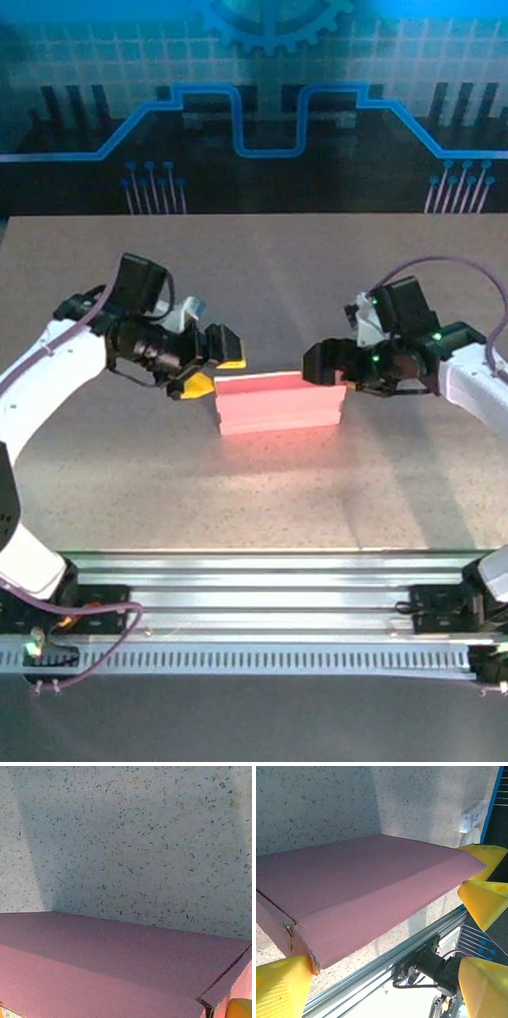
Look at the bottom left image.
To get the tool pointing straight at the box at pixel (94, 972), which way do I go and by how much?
0.7cm left, 0.1cm up
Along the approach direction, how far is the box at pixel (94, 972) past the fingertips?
approx. 2.0cm
